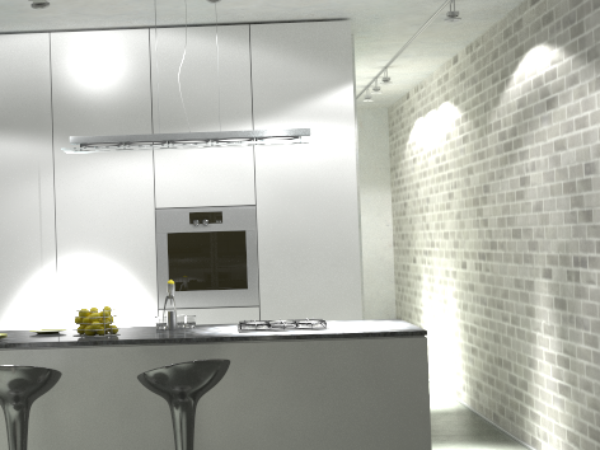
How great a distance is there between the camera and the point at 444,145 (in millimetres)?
10411

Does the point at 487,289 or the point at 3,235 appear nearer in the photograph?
the point at 3,235

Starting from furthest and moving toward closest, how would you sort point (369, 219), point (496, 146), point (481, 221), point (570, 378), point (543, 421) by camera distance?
point (369, 219)
point (481, 221)
point (496, 146)
point (543, 421)
point (570, 378)

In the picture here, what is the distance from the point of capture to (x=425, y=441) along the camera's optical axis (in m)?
5.97

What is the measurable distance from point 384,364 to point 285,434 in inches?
24.9

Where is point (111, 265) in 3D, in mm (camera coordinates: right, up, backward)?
(-1308, -279, -7744)

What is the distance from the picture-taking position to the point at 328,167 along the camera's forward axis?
7862 mm

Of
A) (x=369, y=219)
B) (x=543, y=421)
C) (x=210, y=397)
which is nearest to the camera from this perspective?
(x=210, y=397)

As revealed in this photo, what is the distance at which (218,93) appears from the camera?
7.82 metres

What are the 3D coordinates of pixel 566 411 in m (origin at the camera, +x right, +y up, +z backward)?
(1.60, -1.13, -7.07)

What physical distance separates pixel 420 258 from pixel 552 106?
16.0 feet

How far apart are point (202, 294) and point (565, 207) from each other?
247cm

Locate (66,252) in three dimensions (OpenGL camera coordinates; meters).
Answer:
(-1.62, -0.19, -7.72)

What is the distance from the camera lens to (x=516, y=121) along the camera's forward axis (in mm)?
7927

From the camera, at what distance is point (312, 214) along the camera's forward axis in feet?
25.8

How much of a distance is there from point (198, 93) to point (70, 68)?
36.1 inches

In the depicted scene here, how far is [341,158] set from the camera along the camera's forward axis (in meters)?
7.87

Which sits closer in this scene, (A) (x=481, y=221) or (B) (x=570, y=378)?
(B) (x=570, y=378)

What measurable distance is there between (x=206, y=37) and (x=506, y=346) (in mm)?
3127

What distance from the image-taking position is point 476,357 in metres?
9.46

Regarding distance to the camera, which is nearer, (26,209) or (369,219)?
(26,209)

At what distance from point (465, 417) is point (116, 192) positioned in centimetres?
348

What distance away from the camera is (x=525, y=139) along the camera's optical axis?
7723 mm
